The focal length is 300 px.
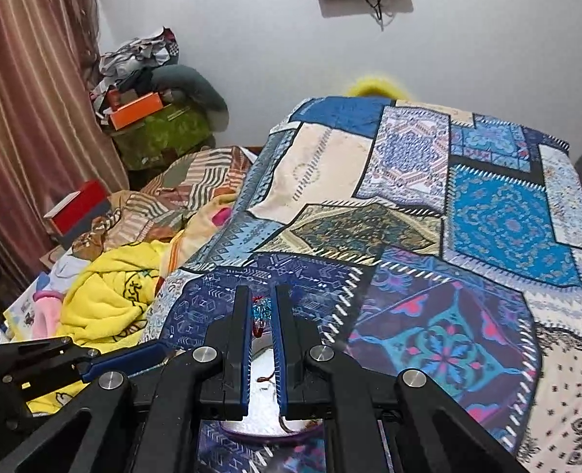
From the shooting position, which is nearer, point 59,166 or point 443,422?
point 443,422

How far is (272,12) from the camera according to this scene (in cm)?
114.6

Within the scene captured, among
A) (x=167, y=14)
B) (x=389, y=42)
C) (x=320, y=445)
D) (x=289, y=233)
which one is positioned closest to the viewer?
(x=320, y=445)

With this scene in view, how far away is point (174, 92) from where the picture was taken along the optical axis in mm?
1381

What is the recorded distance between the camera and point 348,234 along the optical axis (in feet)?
1.268

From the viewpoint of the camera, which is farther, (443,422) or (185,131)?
(185,131)

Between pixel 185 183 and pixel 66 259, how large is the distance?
0.510 m

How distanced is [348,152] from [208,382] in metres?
0.594

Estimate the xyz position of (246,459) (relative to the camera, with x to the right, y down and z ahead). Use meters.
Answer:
(-0.030, 0.184, 0.195)

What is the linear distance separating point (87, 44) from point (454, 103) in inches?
87.42

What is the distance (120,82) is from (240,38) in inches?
27.28

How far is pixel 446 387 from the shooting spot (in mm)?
205

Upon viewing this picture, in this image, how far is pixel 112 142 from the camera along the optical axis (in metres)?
1.526

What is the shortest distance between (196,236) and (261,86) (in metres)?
1.198

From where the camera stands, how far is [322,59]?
48.50 inches

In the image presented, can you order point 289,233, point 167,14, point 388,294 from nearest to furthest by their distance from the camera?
point 388,294, point 289,233, point 167,14

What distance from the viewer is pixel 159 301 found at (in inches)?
15.89

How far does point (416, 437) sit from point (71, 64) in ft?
6.891

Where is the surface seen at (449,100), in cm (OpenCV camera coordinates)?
(73.4, -59.2, 111.1)

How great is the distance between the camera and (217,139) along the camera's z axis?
5.942ft

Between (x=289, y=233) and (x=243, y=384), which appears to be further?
(x=289, y=233)

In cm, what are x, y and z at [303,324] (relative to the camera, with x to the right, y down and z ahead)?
(0.4, 2.9, 9.6)

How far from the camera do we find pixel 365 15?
1011 millimetres
